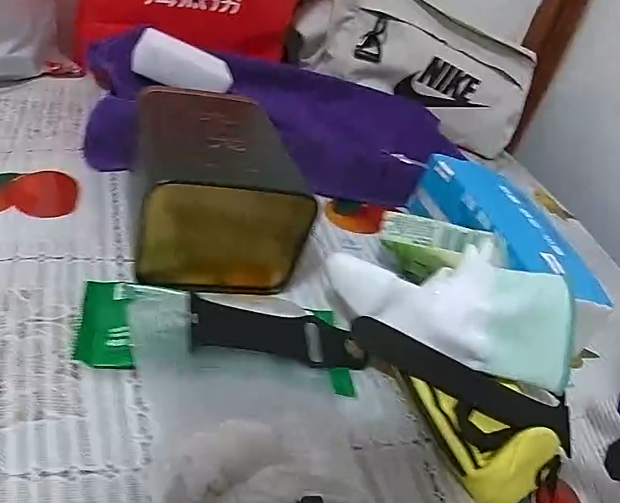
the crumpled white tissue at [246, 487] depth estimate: 10.5 cm.
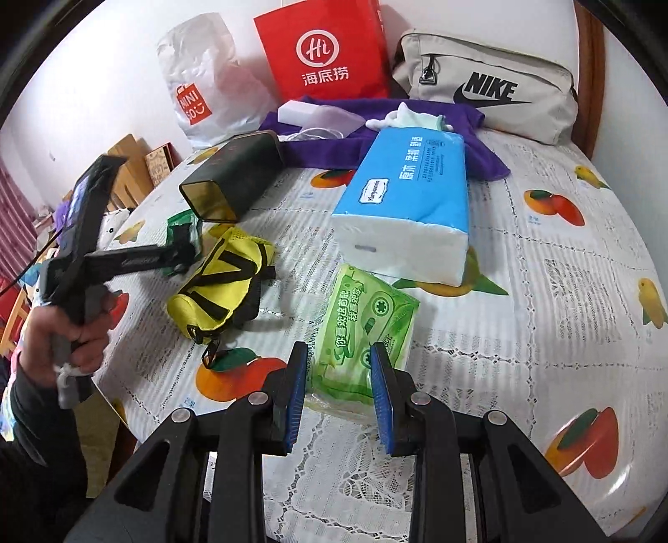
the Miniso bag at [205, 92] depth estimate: 35.9 cm.
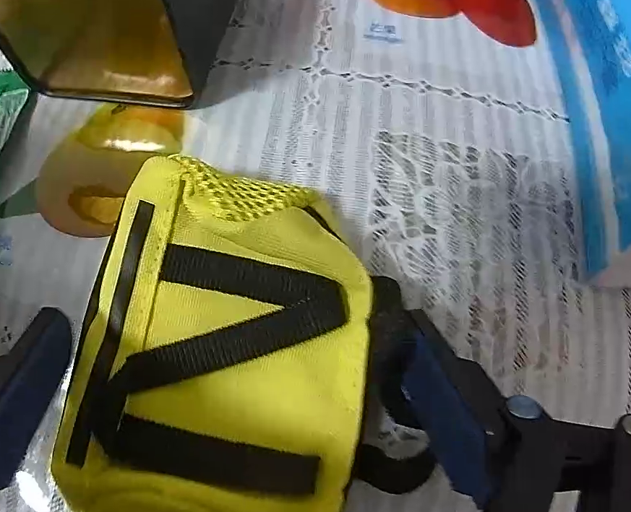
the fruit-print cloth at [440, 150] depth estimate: 14.8 cm.
